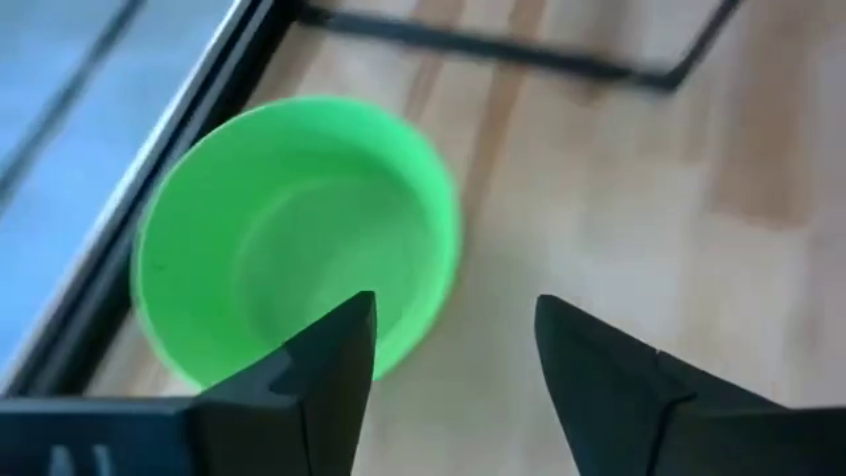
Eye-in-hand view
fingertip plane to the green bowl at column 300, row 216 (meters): 0.091
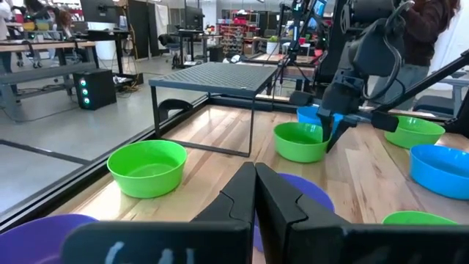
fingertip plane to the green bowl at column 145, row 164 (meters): 0.279
